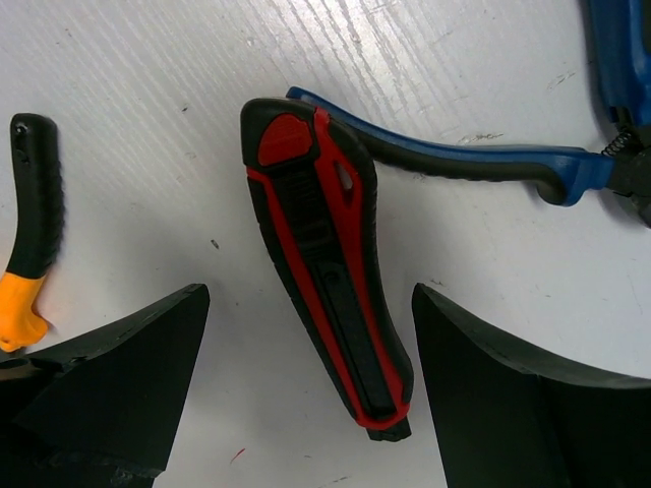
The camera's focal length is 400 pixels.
Pixel (4, 378) closer than pixel (474, 205)?
A) Yes
B) No
A)
Pixel (324, 428) closer than the red-and-black knife at (326, 265)?
A) No
B) Yes
A)
Pixel (559, 469) closer than pixel (612, 205)?
A) Yes
B) No
A)
Need depth of pixel (182, 456) from the camera.
A) 20.3cm
B) 10.8cm
A)
Measure the straight-line distance from pixel (4, 378) to the red-and-black knife at (326, 265).
A) 17.7cm
B) 9.0cm
B)
How far is pixel (498, 324) from where the picture was taken?
A) 17.6cm
B) 4.5cm
C) 8.9cm
A)
